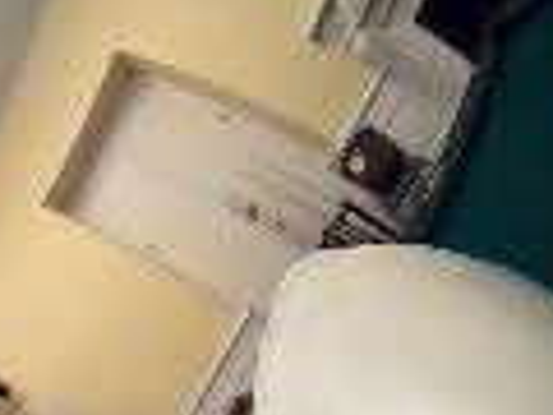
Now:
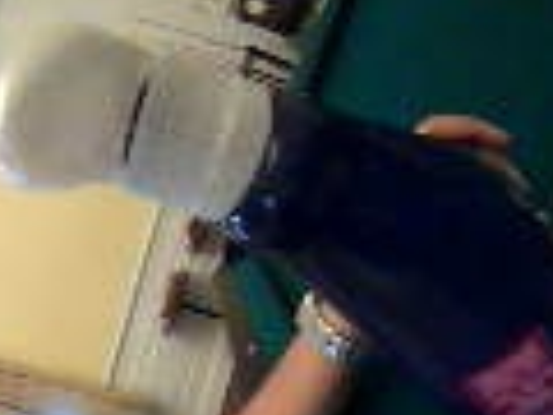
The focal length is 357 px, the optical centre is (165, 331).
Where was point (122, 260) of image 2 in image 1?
[192, 370]
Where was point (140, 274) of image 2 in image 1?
[207, 387]
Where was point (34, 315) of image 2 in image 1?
[97, 399]
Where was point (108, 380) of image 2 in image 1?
out of view
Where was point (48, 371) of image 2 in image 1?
out of view
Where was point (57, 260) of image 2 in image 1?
[133, 355]
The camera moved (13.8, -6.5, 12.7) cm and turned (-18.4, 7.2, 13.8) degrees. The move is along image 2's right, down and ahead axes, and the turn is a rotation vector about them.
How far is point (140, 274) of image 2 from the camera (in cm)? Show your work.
In image 1: (207, 387)
Lens distortion: small
With the camera's turn undone = (207, 387) rotated by (18.4, -7.2, -13.8) degrees = (160, 266)
Parallax in x = 160 − 140 = 20 px
Pixels from centre = 160 − 165 = -5 px
Depth = (focal length × move right − pixels from centre × move ahead) ÷ parallax = (357 × 13.8 − (-5) × 12.7) ÷ 20 = (4926.6 − (-63.5)) ÷ 20 = 4990.1 ÷ 20 = 249.5 cm
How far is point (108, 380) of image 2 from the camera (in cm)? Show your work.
In image 1: out of view, so can't triangulate
Estimated depth ≈ 257.7 cm
